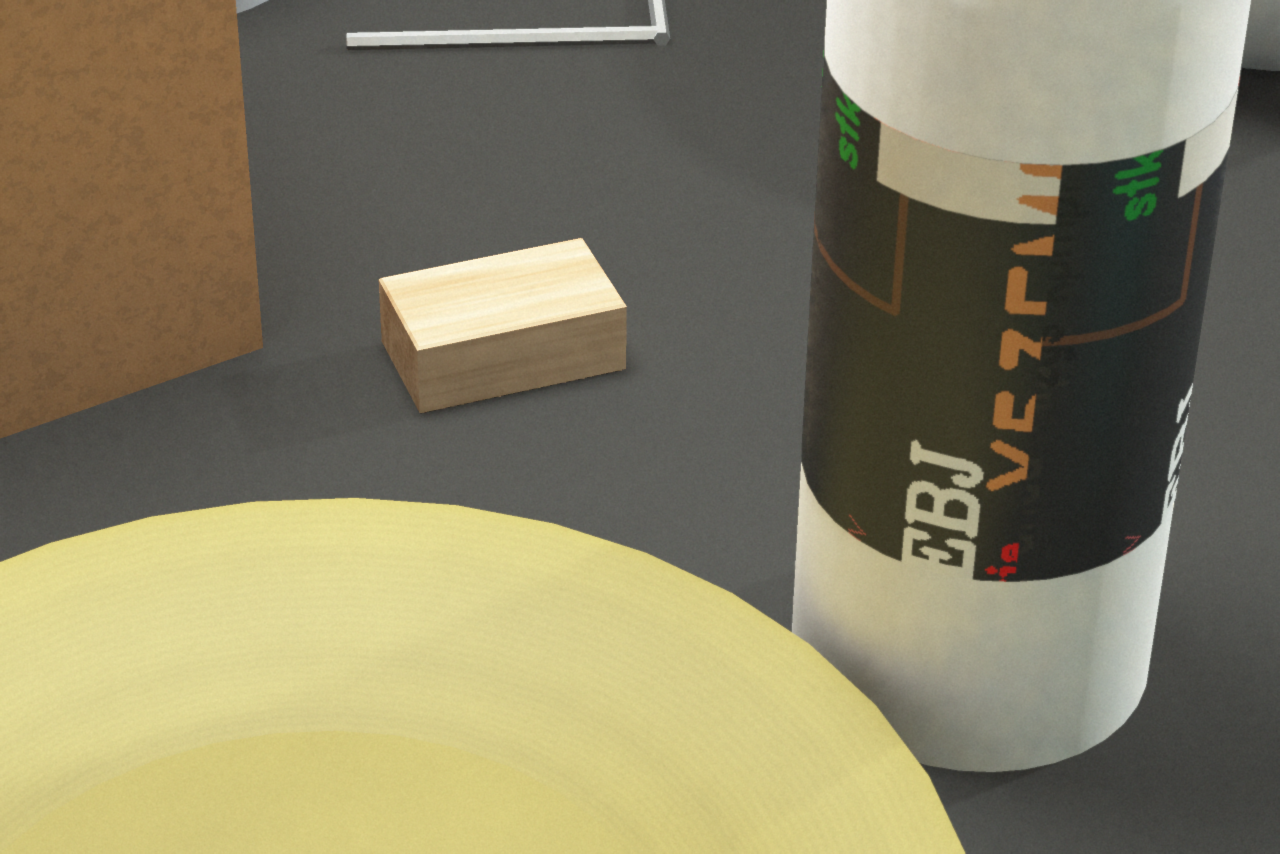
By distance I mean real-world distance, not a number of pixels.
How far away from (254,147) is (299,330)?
2.65 inches

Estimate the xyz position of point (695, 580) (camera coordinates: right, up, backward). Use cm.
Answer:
(0.9, -2.5, -49.3)

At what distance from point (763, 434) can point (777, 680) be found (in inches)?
3.40

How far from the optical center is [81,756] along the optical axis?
0.476 metres

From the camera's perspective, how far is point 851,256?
44.1cm

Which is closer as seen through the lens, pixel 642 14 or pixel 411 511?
pixel 411 511

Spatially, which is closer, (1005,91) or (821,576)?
(1005,91)

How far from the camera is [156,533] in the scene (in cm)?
50.2

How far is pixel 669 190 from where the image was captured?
2.031 feet

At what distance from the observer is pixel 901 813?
453 millimetres

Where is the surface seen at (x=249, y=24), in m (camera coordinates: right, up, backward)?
(-0.087, 0.090, -0.671)

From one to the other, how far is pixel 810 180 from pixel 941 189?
20.3 centimetres

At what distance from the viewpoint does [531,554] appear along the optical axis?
1.641 feet

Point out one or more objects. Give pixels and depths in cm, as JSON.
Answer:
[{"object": "hex key", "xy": [519, 36], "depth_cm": 66.3}]

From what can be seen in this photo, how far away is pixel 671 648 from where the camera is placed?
0.485 m

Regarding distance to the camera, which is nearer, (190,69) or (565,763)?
(565,763)

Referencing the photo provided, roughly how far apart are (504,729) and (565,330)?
0.101 m

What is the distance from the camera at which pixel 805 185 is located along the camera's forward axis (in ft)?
2.038
